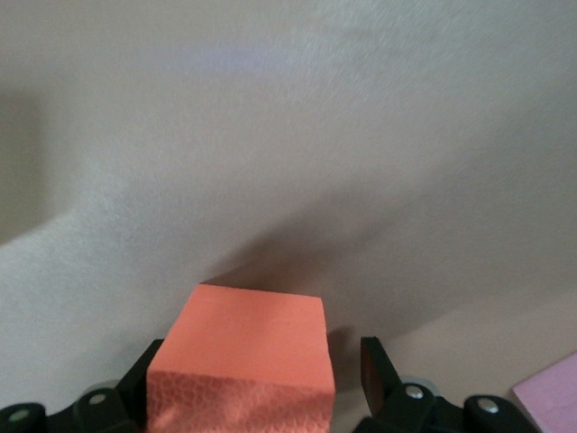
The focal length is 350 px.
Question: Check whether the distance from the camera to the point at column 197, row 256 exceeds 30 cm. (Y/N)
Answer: N.

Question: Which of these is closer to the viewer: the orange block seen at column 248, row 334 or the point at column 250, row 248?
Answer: The orange block seen at column 248, row 334.

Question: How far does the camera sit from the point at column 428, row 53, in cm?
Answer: 13.9 cm.

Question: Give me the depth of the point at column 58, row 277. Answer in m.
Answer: 0.166 m.

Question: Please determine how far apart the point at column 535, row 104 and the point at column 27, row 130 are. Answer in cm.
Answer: 21.5 cm.

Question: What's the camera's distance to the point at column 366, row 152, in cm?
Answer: 14.9 cm.

